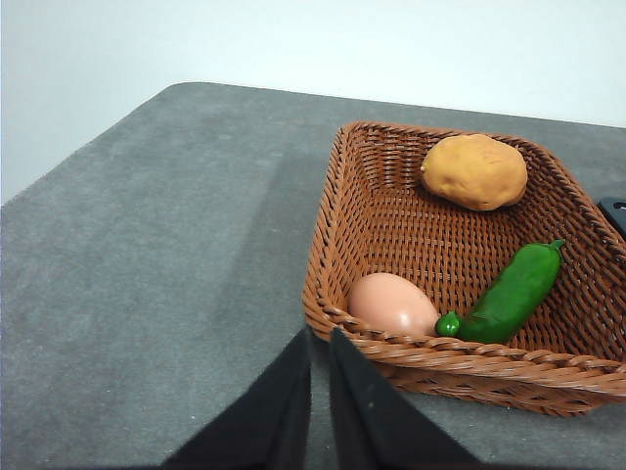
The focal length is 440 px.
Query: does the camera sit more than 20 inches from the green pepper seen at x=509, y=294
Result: no
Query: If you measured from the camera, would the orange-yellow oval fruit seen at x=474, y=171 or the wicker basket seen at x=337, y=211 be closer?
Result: the wicker basket
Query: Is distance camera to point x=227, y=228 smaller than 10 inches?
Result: no
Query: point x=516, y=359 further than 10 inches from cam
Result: no
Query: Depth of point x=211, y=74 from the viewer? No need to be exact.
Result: approximately 28 inches
